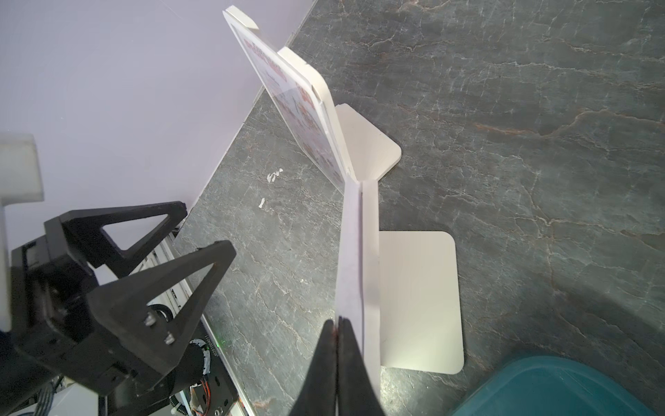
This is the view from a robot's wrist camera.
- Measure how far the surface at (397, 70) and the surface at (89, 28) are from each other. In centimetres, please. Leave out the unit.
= 44.7
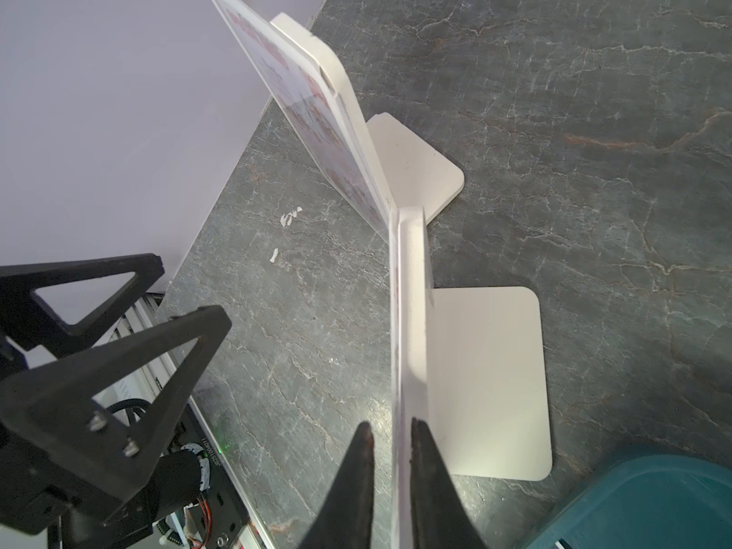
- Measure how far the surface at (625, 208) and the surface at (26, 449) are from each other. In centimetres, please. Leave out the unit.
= 37.1
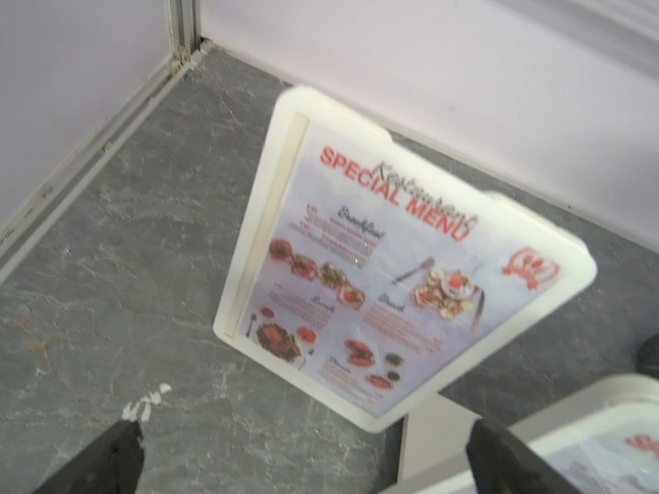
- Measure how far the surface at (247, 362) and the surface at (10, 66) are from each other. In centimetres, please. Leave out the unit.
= 31.8
